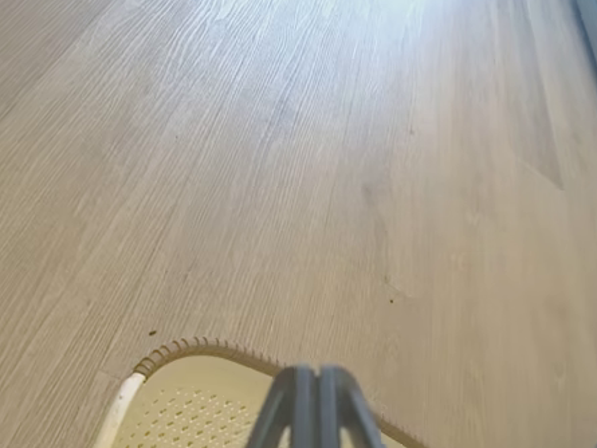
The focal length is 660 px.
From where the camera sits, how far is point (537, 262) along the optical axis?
3.818 feet

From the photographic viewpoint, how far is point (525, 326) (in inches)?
39.45

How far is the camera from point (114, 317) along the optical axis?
61.9 cm

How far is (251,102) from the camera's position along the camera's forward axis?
3.153 ft

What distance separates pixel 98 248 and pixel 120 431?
0.286 m

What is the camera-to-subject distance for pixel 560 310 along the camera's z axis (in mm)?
1099

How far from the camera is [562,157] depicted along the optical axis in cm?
154.6

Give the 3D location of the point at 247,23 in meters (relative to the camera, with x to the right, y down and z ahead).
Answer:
(-0.081, -0.316, 1.090)

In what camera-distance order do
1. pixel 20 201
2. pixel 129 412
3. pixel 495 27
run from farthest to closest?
pixel 495 27 > pixel 20 201 > pixel 129 412

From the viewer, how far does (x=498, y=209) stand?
1.196 meters

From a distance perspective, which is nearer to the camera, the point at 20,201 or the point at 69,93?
the point at 20,201

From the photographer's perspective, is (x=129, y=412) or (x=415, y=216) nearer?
(x=129, y=412)

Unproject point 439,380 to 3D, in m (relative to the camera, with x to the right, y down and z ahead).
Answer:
(0.178, 0.199, 0.811)

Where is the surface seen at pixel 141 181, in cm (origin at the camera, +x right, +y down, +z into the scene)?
(-17.5, -4.6, 74.7)

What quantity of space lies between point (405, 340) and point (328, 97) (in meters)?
0.450

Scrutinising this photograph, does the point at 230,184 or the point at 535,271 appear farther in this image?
the point at 535,271

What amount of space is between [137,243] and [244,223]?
5.89 inches

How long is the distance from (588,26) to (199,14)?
1818 millimetres

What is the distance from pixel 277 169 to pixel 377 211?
0.171 m

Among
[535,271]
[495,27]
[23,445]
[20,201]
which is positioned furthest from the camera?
[495,27]

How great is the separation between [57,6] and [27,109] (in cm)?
19.7

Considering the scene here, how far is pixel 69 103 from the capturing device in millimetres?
761

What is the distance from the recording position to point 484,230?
1122mm
